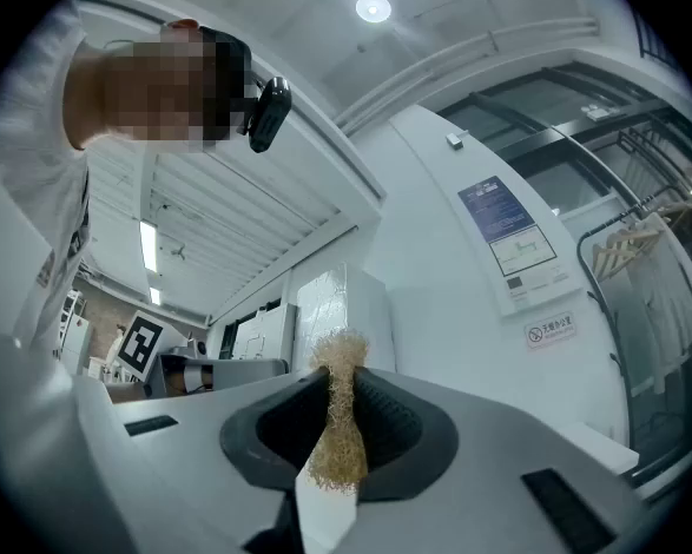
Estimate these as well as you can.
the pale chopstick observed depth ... Not found
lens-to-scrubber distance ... 9.4 cm
